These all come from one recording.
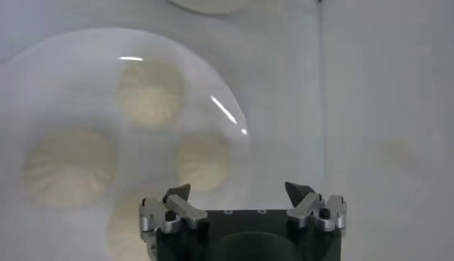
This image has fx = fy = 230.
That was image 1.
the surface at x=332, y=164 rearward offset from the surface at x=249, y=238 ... 355 mm
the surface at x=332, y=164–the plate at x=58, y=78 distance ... 483 mm
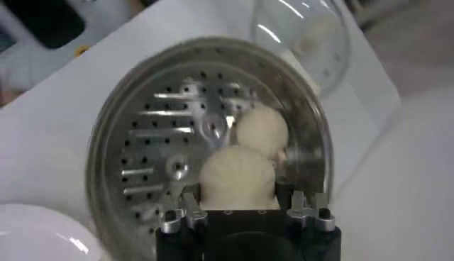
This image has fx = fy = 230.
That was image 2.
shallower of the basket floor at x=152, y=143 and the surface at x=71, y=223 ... the basket floor at x=152, y=143
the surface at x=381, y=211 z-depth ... 506 mm
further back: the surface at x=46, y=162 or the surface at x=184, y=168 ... the surface at x=46, y=162
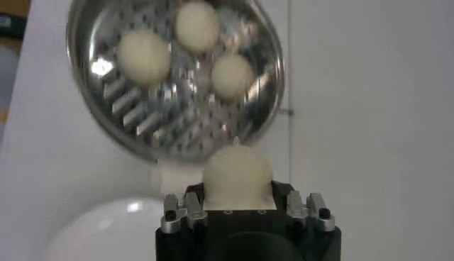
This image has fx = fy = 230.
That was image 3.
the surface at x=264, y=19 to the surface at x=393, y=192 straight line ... 371 mm
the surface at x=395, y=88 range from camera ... 423 mm
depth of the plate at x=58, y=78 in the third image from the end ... 250 mm
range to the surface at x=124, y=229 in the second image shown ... 281 mm
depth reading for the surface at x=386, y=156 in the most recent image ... 427 mm
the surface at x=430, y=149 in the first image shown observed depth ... 364 mm
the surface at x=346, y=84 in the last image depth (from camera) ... 524 mm
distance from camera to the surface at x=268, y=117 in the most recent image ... 357 mm
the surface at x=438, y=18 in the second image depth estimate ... 982 mm
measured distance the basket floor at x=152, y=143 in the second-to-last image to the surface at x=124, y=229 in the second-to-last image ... 110 mm
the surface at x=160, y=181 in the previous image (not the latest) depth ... 310 mm
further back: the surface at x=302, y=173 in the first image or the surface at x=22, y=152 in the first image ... the surface at x=302, y=173 in the first image
